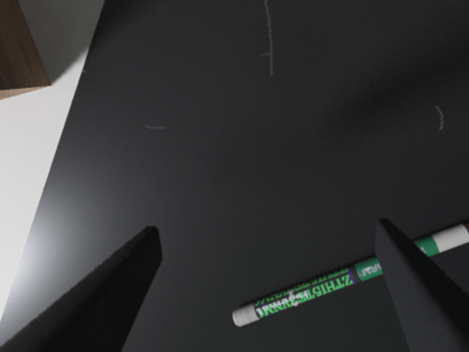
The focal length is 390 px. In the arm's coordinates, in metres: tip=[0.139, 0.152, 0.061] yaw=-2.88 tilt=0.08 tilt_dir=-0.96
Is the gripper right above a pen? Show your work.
Pen: pixel (351, 275)
Going straight down, the gripper lands at: (274, 197)
Gap right in the picture ≈ 0.036 m
Gap up in the picture ≈ -0.039 m
Picture right, in the arm's axes = (cos(yaw), sin(yaw)) = (cos(-2.88), sin(-2.88)) = (-0.966, -0.259)
Picture up, in the arm's axes = (-sin(yaw), cos(yaw)) = (0.259, -0.966)
Move = gap right × picture right + gap up × picture up = 0.036 × (-0.966, -0.259) + (-0.039) × (0.259, -0.966) = (-0.045, 0.028) m
New position = tip + move = (0.139, 0.152) + (-0.045, 0.028) = (0.094, 0.180) m
Length of the move = √((-0.045)² + 0.028²) = 0.053 m
Lined up (within 0.02 m)? 0.053 ≥ 0.02, so no
